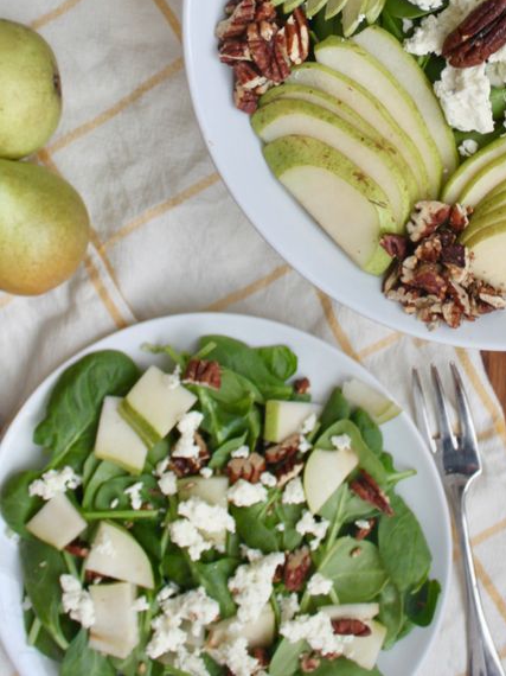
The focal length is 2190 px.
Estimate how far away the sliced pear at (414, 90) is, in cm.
88.9
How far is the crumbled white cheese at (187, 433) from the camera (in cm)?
93.3
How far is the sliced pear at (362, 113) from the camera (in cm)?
88.7
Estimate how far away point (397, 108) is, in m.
0.887
